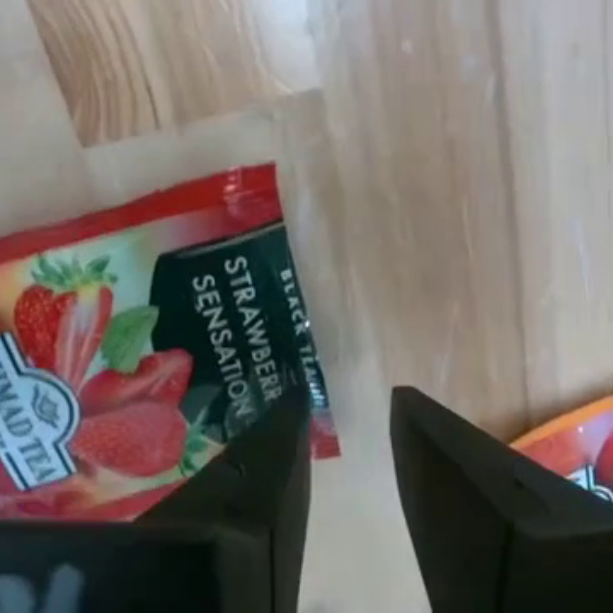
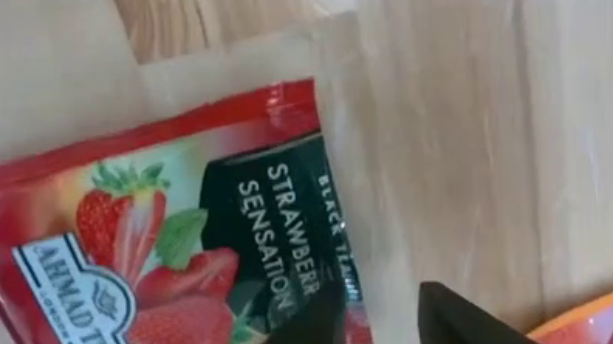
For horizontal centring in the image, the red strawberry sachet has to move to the right.
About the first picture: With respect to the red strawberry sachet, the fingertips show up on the right side of the frame.
